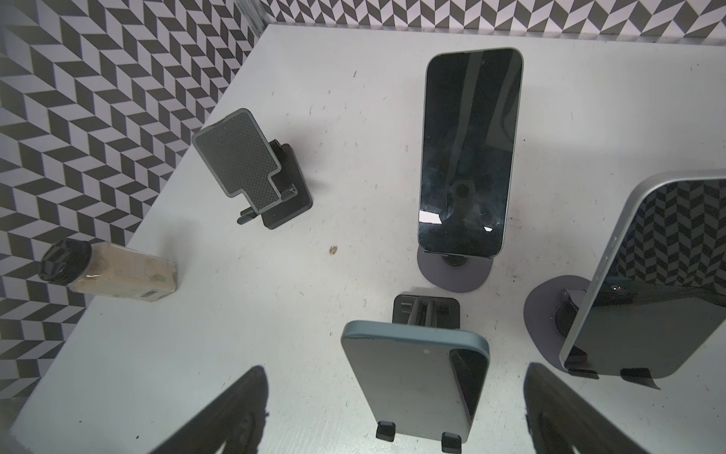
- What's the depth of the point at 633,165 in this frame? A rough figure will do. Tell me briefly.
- Depth: 28 centimetres.
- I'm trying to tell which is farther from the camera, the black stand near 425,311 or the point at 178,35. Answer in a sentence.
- The point at 178,35, it's more distant.
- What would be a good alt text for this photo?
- A view from above of phones and tablet-like devices on stands on a white table, with a bottle lying to the left and a zigzag pattern around the edges.
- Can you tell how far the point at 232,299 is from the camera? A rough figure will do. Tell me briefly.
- Roughly 32 centimetres from the viewpoint.
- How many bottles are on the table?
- One bottle
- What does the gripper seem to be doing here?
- Approaching a device on a stand
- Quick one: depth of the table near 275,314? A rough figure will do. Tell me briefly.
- 30 centimetres, roughly.
